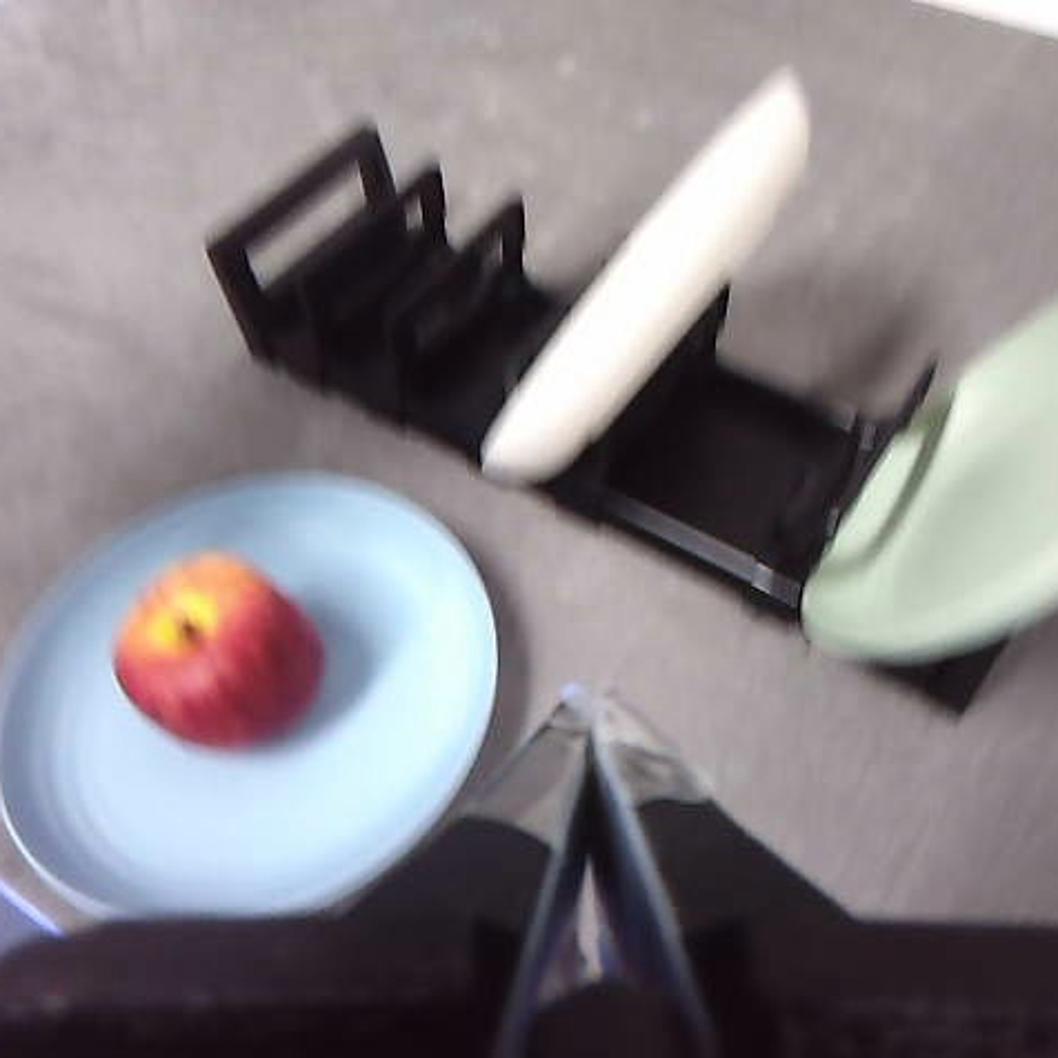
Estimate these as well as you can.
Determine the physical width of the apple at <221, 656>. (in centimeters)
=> Best guess: 7.5 centimeters.
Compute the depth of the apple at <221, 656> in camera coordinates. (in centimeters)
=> It's about 36.3 centimeters away.
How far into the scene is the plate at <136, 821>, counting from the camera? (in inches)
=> Its depth is about 15.4 inches.
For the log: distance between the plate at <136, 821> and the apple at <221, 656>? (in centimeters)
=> roughly 8.5 centimeters
